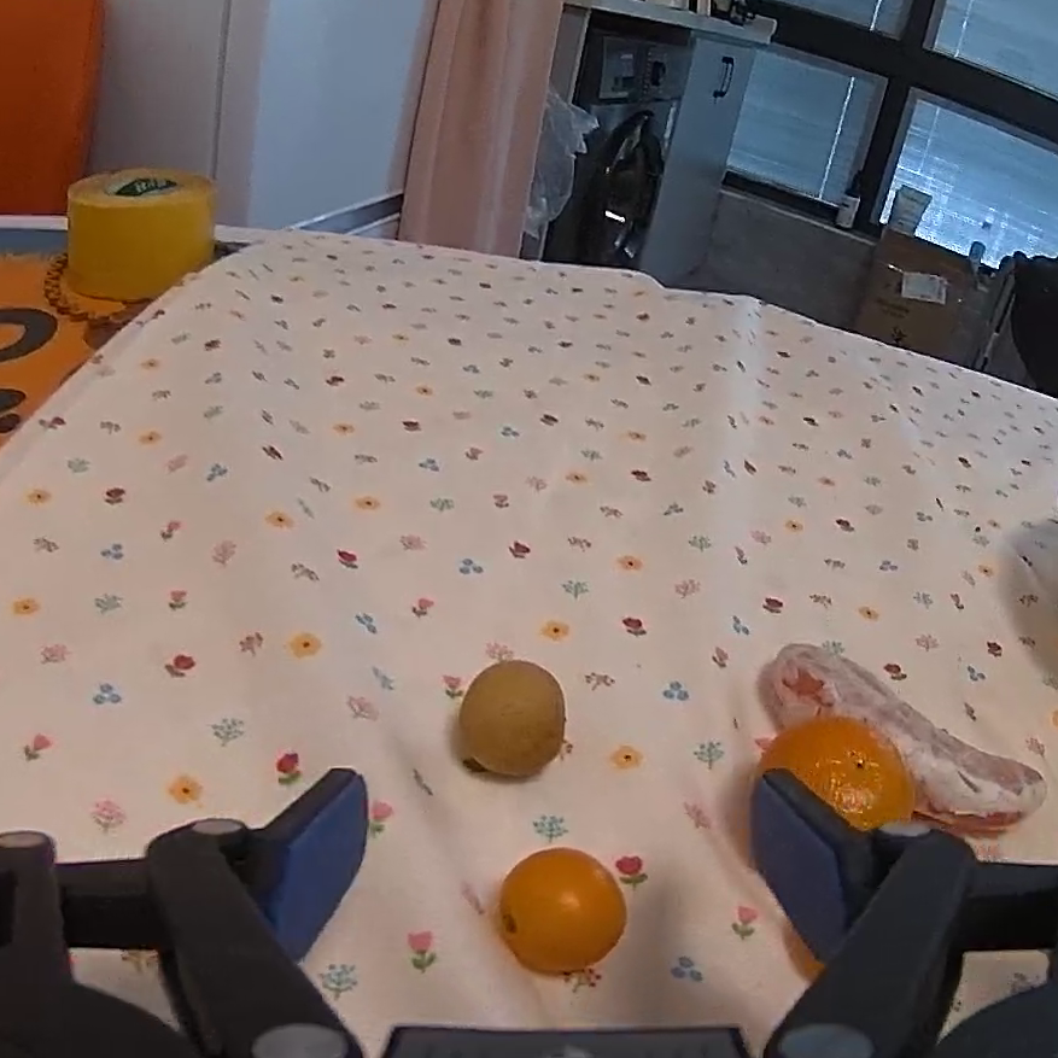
- If a curtain were drawn across the photo starting from the left edge, would the yellow tape roll be hidden before the centre is?
a: yes
b: no
- a
- If a scanner swept across the photo starting from its right edge, which would it reach first, the brownish round fruit at (510, 718) or the peeled pomelo segment?
a: the peeled pomelo segment
b: the brownish round fruit
- a
- If you guide a person facing the camera toward the peeled pomelo segment by clock directions, with 12 straight ahead, is it closer to 9 o'clock or 3 o'clock?
a: 9 o'clock
b: 3 o'clock
- a
- If the yellow tape roll started tipping sideways toward the brownish round fruit at (510, 718), which side of the yellow tape roll, right or left as the camera sees it, would need a brace?
a: left
b: right
- b
- Using a heat-style depth colormap where near is light and far is dark, would the peeled pomelo segment or the yellow tape roll be the darker patch? Select the peeled pomelo segment or the yellow tape roll.
a: the peeled pomelo segment
b: the yellow tape roll
- b
- With focus locked on the yellow tape roll, does the brownish round fruit at (510, 718) sit behind the focus or in front of the focus?
a: in front of the focus
b: behind the focus
- a
